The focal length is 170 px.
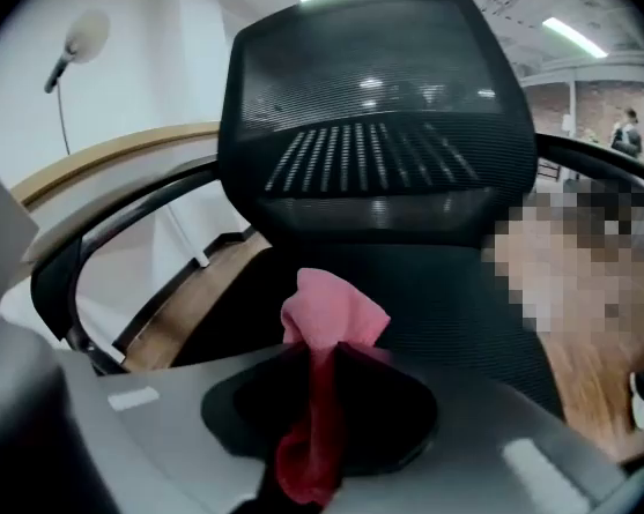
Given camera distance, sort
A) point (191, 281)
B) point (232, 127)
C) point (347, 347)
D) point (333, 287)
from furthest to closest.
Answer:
1. point (191, 281)
2. point (232, 127)
3. point (333, 287)
4. point (347, 347)

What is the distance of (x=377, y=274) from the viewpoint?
266 mm

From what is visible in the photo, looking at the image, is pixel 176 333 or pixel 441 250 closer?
pixel 441 250

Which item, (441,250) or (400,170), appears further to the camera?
(441,250)

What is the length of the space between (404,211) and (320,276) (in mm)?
204

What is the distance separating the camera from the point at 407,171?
21.5 centimetres

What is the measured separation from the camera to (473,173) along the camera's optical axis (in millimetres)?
173

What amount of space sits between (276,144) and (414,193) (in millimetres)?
222

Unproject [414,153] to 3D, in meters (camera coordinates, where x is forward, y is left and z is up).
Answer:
(0.199, -0.124, 0.141)

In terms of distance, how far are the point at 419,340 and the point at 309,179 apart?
270mm

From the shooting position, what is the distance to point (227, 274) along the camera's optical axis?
1.162 meters

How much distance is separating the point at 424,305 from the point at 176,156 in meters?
0.526

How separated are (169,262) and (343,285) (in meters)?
1.457

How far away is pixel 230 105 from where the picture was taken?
0.775 ft

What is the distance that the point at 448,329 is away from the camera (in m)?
0.171

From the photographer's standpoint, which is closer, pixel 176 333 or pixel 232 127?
pixel 232 127

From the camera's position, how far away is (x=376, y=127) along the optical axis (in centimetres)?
20.3

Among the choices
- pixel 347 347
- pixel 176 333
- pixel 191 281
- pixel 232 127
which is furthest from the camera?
pixel 191 281

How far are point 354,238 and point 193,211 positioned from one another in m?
1.431

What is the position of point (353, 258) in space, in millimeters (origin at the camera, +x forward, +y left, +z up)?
(308, -55, -2)

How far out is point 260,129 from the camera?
0.238 m

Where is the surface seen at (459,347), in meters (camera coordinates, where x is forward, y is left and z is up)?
(0.151, -0.153, -0.101)

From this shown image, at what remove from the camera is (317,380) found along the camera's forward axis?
96 mm
